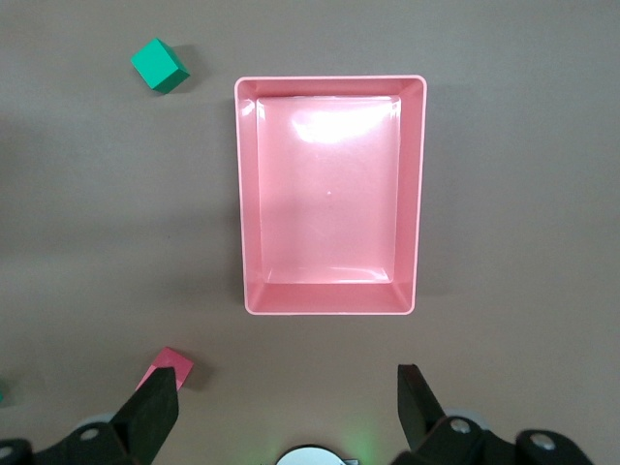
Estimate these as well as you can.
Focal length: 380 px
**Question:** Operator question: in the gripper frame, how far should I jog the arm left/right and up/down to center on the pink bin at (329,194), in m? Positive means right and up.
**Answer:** (0.043, 0.072)

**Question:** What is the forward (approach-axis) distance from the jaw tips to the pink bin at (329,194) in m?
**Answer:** 0.438

